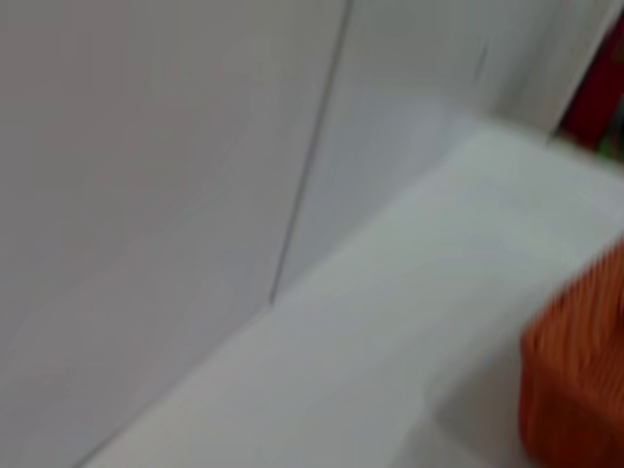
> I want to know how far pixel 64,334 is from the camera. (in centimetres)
roughly 29.4 cm
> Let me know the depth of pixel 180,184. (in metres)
roughly 0.312 m
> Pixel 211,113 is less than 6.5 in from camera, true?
nope
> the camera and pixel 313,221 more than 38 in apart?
nope
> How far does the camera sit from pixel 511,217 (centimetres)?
roughly 70.4 cm
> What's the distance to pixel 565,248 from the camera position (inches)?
roughly 26.5 in
